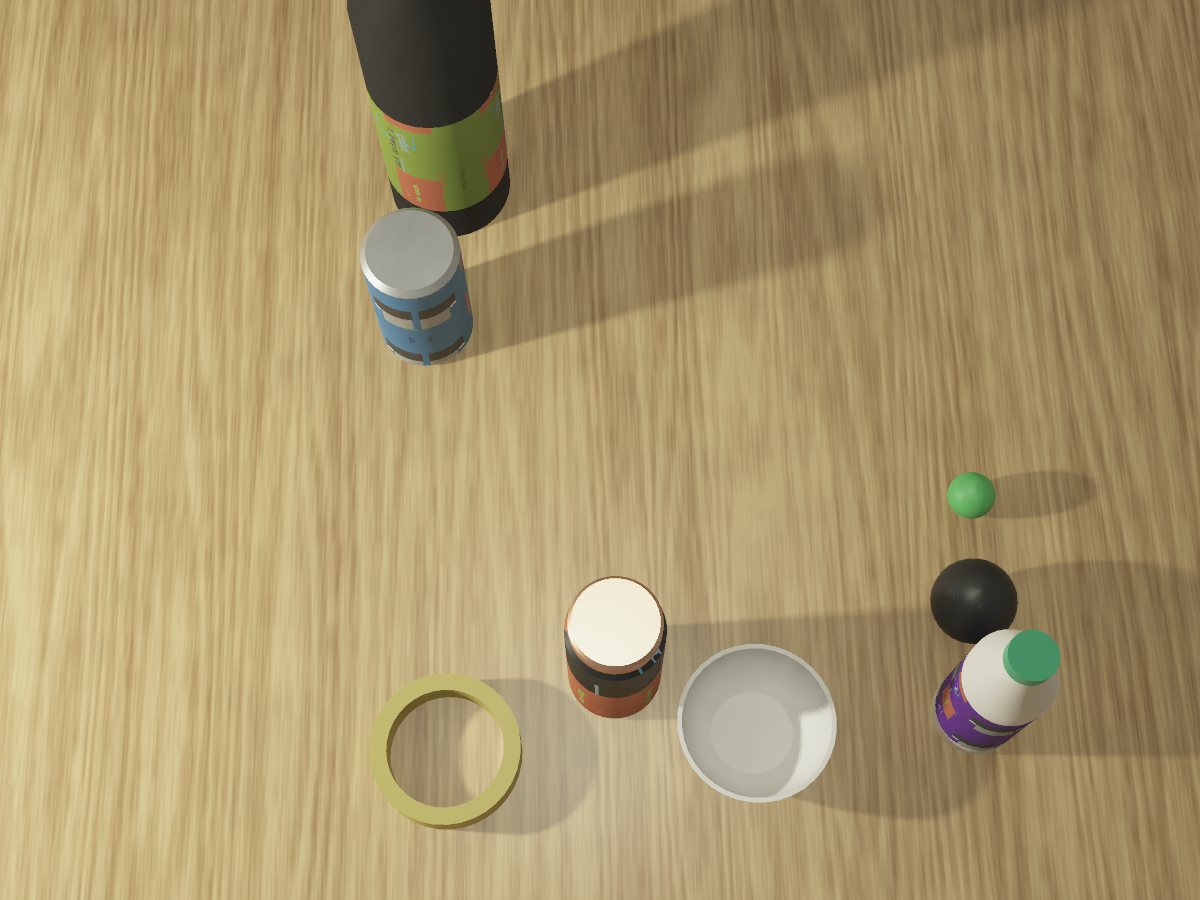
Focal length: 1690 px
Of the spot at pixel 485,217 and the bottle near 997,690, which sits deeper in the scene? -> The spot at pixel 485,217
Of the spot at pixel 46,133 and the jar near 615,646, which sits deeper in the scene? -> The spot at pixel 46,133
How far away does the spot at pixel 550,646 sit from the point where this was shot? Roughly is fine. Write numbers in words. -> One hundred fourteen centimetres
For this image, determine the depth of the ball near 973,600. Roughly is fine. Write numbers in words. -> One hundred nine centimetres
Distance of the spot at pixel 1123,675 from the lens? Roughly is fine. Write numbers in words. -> One hundred thirteen centimetres
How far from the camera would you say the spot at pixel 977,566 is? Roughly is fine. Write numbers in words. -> One hundred eleven centimetres
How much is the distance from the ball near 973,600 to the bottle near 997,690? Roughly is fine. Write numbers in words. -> Eleven centimetres
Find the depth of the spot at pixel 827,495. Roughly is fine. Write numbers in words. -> One hundred eighteen centimetres
